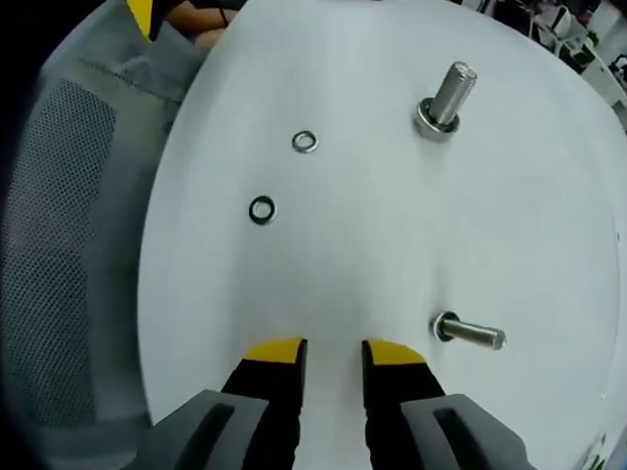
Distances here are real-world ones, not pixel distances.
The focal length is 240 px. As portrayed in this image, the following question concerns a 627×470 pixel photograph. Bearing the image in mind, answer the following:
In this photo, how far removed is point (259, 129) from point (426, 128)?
0.126 metres

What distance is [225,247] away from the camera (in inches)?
5.90

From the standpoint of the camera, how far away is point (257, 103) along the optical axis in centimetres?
17.7

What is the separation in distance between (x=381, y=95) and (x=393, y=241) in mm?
125

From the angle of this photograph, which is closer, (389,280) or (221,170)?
(389,280)

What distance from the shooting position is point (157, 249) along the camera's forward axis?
6.02 inches

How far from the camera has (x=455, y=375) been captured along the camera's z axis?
121mm

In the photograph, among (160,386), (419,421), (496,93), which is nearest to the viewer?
(419,421)

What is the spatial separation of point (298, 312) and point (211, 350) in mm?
66

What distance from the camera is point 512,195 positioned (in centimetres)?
14.7

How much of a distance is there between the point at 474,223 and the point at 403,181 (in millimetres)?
61

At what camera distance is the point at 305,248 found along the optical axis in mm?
147

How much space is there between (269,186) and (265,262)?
5.1 cm

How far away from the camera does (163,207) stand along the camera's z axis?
16.0cm

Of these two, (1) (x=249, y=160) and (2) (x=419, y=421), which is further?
(1) (x=249, y=160)

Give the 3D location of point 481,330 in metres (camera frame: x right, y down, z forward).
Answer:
(0.079, 0.045, 0.087)

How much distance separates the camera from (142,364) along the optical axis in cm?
13.3

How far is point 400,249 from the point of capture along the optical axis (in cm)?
14.3

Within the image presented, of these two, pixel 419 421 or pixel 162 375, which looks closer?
pixel 419 421

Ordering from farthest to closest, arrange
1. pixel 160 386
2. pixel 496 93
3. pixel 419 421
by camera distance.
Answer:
pixel 496 93 → pixel 160 386 → pixel 419 421

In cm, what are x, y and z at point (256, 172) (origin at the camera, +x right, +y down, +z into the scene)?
(-4.0, -4.3, 16.1)

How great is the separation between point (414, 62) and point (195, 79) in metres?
0.230

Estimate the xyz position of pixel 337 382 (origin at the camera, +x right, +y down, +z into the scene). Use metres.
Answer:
(0.014, 0.090, 0.127)
